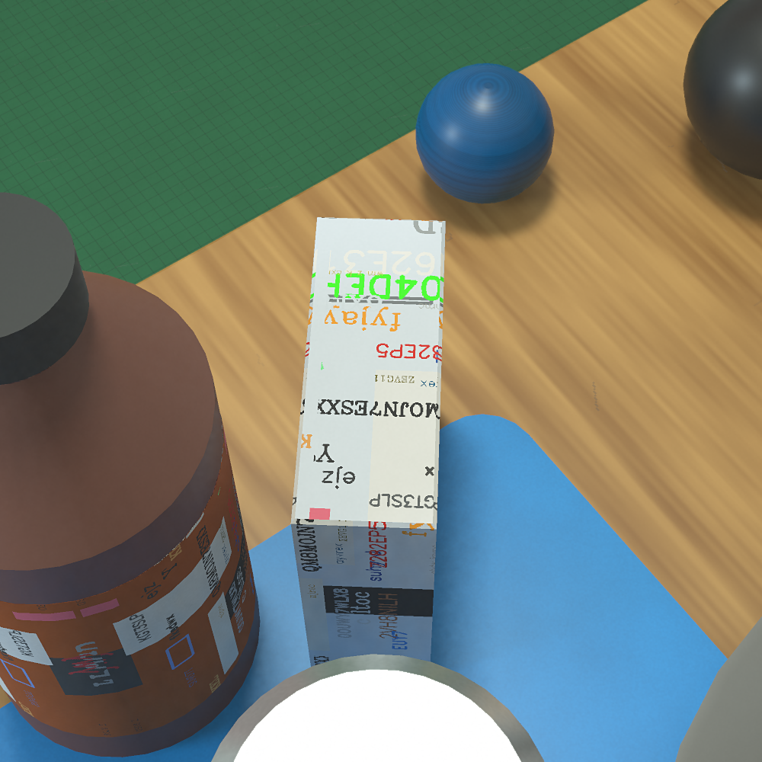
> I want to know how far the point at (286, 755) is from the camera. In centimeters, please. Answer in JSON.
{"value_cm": 21.6}
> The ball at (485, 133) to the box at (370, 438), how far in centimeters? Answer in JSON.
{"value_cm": 13.5}
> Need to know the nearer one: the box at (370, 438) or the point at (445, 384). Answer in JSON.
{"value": "box at (370, 438)"}
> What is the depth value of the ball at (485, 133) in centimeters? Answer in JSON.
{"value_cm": 40.8}
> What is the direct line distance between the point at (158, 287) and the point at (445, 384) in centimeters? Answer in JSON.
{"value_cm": 8.8}
